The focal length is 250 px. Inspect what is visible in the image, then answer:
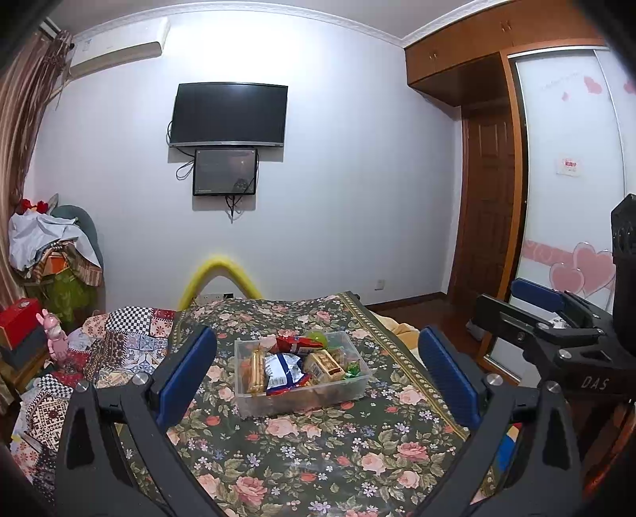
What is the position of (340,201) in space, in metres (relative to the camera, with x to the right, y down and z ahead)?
(0.148, -0.391, 1.693)

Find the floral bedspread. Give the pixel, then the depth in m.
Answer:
(310,457), 0.287 m

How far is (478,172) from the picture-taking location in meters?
1.779

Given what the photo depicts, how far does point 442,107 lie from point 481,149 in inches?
21.92

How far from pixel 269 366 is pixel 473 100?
252.6cm

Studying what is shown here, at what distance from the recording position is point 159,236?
1.314 meters

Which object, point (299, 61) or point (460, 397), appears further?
point (299, 61)

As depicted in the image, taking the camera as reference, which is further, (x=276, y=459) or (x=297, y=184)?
(x=297, y=184)

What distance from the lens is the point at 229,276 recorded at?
1542 mm

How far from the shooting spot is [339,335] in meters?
0.543

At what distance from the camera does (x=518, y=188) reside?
0.933m

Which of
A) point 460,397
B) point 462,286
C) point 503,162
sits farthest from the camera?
point 462,286

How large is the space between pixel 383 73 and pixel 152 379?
220.4 cm

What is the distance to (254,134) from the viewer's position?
51.76 inches

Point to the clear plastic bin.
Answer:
(302, 397)

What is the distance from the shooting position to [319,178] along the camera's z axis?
1598 mm

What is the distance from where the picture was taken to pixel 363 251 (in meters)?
1.871

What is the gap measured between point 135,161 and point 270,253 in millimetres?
1126

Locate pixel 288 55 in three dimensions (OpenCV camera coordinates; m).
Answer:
(-0.214, -1.404, 1.267)
